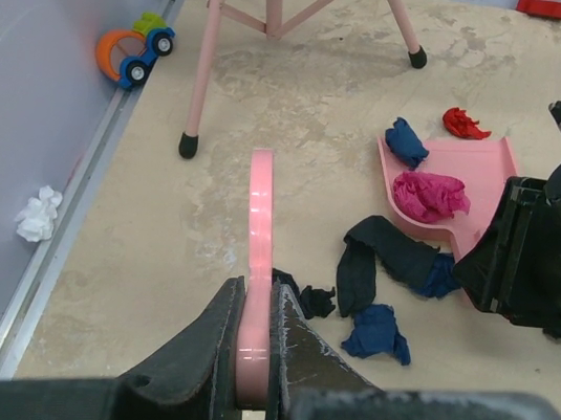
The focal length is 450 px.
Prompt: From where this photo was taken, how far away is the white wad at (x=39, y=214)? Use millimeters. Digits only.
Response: 455

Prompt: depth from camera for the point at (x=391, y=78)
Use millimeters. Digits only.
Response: 559

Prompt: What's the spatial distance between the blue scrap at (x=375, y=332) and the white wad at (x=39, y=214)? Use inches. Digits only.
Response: 13.7

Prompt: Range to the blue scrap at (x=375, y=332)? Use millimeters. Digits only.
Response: 377

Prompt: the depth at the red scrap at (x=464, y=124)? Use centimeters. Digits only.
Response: 50.7

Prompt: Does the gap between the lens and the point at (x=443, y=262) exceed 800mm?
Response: no

